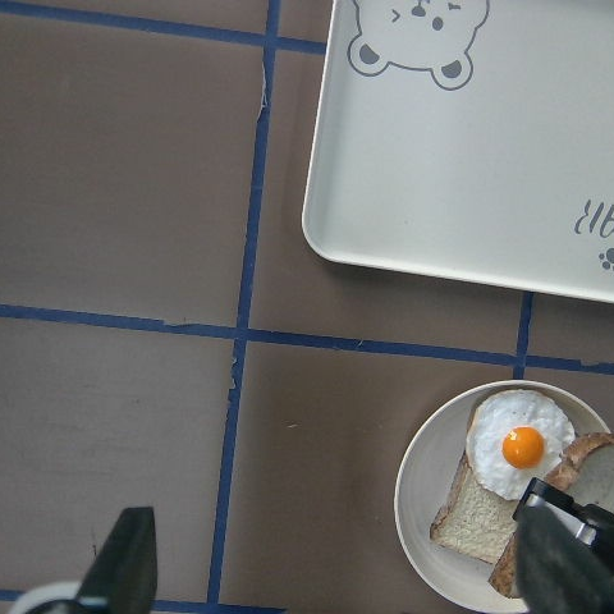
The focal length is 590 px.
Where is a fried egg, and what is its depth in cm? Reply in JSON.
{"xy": [518, 435], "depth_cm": 48.1}
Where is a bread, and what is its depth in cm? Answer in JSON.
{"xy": [595, 472], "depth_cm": 42.5}
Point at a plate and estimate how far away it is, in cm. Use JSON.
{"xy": [458, 576], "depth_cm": 51.0}
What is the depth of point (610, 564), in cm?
28.7
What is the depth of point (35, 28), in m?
0.465
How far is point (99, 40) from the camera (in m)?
0.469
